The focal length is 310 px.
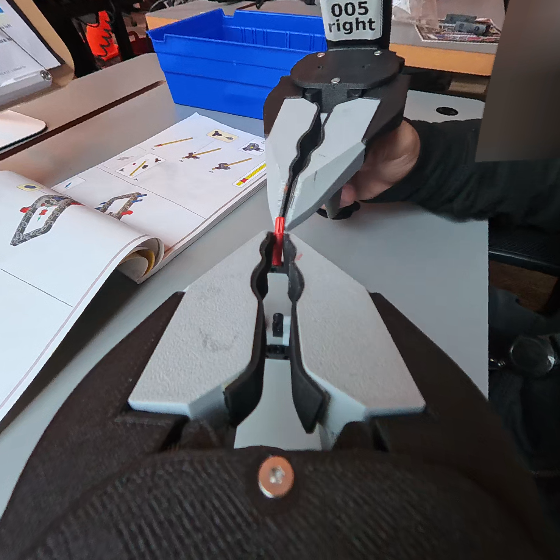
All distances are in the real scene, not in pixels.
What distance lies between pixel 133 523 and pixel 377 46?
270 mm

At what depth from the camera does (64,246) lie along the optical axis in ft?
0.770

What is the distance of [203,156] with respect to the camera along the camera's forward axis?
392 millimetres

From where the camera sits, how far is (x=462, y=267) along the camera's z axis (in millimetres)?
275

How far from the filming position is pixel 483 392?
20.5cm

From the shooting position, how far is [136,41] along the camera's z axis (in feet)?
7.229

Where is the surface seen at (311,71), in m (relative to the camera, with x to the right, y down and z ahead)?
(0.022, -0.144, 0.202)

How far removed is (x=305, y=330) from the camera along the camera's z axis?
0.083 metres

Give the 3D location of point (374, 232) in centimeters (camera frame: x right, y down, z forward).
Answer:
(9.5, -4.9, 30.4)

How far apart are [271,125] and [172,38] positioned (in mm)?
374

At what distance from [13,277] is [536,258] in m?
0.494

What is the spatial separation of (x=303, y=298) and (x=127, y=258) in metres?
0.195

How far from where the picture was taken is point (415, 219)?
0.317 metres

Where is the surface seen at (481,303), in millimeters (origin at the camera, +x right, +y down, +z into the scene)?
(164, 18, 250)

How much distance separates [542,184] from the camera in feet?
0.911

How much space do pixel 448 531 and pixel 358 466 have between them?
0.014 m

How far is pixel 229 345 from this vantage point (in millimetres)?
79

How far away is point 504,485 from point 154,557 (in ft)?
0.186
